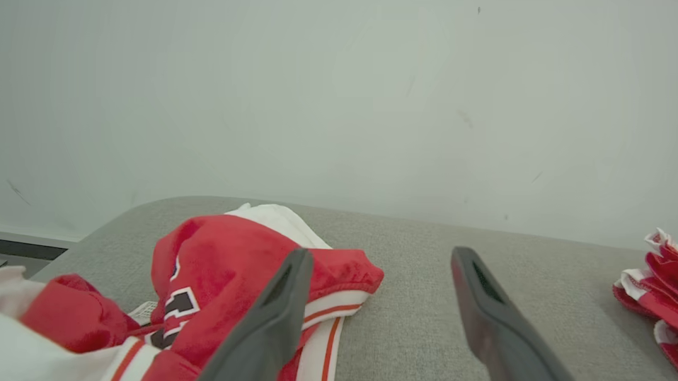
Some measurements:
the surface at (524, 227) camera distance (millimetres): 642
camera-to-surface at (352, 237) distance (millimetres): 351
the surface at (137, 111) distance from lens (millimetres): 659
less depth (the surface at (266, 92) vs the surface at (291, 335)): surface at (291, 335)
